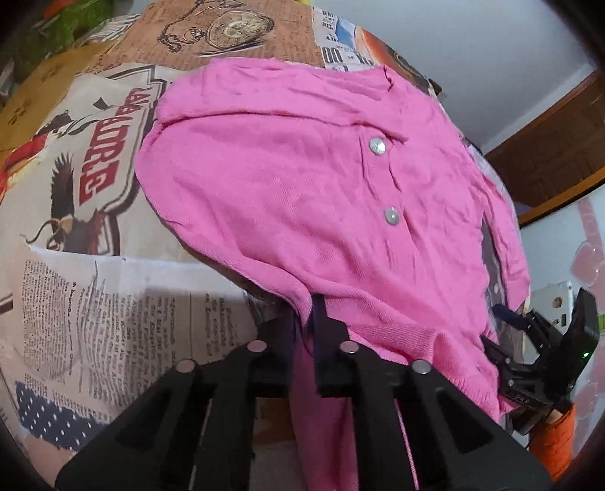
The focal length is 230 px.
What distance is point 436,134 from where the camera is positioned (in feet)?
0.813

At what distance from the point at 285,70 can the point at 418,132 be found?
16.1 cm

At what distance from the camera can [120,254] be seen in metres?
0.104

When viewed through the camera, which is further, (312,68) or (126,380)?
(312,68)

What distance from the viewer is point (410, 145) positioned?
18.9 centimetres

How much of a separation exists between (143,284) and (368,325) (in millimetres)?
126

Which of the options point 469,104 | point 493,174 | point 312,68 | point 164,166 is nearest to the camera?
point 164,166

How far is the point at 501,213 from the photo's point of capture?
0.810ft

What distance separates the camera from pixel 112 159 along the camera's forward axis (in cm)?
11.6

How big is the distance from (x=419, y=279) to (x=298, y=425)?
0.417ft

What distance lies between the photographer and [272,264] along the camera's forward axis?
122mm

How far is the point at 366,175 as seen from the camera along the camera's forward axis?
0.533ft

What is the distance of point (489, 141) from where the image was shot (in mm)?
1544

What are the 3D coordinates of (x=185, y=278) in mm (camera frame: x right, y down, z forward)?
(-62, 19, 111)

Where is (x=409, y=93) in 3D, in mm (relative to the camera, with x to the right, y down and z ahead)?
(154, -218, 259)

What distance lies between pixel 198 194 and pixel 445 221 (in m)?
0.206

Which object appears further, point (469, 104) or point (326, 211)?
point (469, 104)
